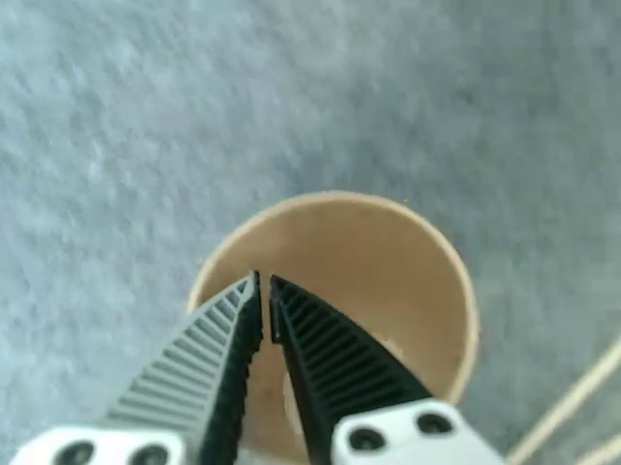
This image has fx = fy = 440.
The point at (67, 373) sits 19.7 cm from the camera.
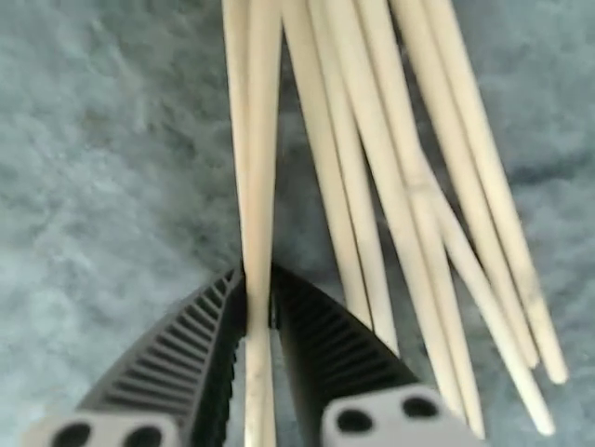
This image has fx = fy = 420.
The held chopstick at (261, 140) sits 9.5 cm from the camera.
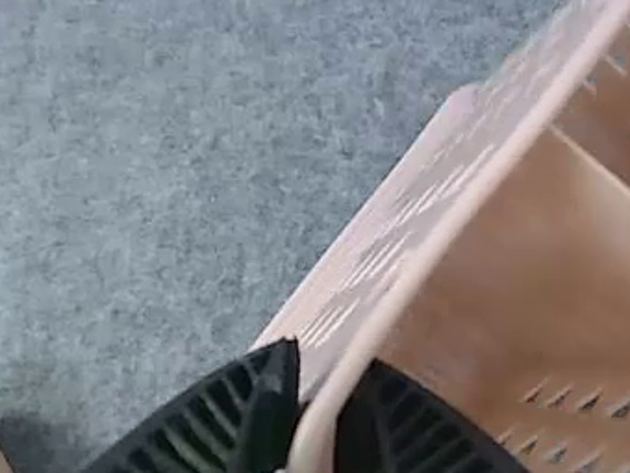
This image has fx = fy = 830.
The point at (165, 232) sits 35.5 cm from the camera.
